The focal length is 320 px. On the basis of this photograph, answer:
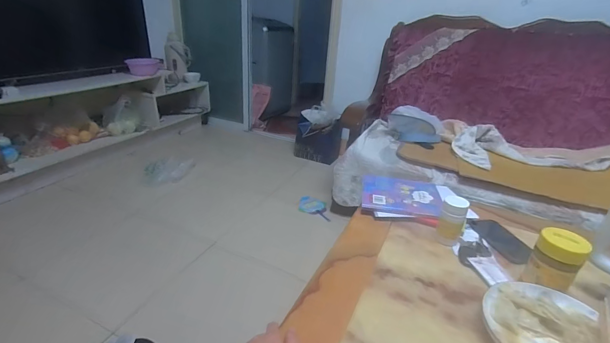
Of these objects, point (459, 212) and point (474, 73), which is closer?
point (459, 212)

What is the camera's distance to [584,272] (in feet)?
2.243

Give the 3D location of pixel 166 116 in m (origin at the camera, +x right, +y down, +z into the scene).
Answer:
(-1.032, -0.406, 2.330)

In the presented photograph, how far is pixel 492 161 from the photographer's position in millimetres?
1414

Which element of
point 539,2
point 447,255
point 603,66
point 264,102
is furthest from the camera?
point 264,102

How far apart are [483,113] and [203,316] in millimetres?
1622

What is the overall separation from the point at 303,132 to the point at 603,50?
153.3 cm

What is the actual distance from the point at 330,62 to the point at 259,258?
1385mm

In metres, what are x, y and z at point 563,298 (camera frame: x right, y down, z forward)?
(0.449, 0.221, 0.564)

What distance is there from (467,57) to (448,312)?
150.5 cm

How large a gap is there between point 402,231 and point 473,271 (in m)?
0.166

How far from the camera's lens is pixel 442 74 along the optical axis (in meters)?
1.712

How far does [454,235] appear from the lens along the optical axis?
2.343 ft

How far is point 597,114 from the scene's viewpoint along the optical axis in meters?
1.476

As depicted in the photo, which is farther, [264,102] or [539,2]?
[264,102]

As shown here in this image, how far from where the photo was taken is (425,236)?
0.748 metres

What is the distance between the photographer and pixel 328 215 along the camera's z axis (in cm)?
169.3

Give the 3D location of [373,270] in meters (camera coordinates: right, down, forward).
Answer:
(0.134, 0.195, 0.625)

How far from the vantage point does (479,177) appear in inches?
50.87

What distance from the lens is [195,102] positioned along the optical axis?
2567 millimetres

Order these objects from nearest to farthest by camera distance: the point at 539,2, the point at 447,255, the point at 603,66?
the point at 447,255 < the point at 603,66 < the point at 539,2

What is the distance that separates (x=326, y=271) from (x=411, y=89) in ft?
4.687

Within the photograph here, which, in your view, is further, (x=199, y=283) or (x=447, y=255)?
(x=199, y=283)
